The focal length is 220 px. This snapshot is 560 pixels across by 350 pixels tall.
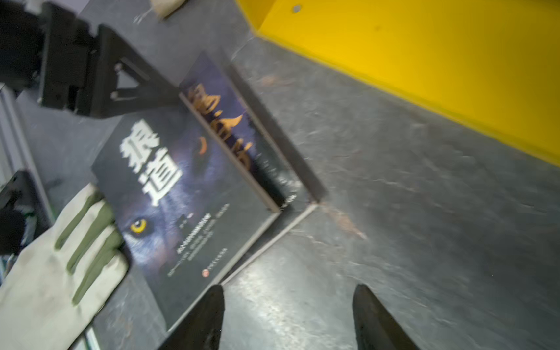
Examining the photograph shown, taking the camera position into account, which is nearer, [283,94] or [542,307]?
[542,307]

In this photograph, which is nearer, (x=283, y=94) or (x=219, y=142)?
(x=219, y=142)

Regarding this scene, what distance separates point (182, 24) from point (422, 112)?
33.1 cm

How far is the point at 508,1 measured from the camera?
0.561 feet

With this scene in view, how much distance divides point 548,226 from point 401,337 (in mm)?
175

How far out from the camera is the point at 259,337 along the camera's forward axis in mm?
206

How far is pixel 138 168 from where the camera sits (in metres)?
0.254

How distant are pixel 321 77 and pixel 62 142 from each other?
41.6cm

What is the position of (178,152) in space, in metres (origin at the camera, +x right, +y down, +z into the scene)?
(-0.106, -0.022, 0.234)

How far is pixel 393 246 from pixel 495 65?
0.515 ft

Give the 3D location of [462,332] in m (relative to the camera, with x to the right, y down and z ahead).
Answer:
(0.132, 0.106, 0.157)

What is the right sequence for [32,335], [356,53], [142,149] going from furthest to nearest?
1. [32,335]
2. [142,149]
3. [356,53]

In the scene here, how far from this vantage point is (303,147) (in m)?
0.222

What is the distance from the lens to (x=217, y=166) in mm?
212

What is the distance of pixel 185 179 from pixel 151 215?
5.6 cm

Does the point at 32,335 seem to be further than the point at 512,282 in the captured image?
Yes

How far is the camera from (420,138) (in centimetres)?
18.7

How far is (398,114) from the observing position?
19.7 cm

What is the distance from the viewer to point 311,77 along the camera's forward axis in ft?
0.763

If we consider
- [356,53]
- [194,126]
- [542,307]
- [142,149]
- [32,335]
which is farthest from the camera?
[32,335]

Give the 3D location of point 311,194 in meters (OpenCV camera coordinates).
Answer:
(0.031, 0.017, 0.211)

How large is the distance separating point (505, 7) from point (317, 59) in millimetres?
155

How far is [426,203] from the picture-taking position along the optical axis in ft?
0.583
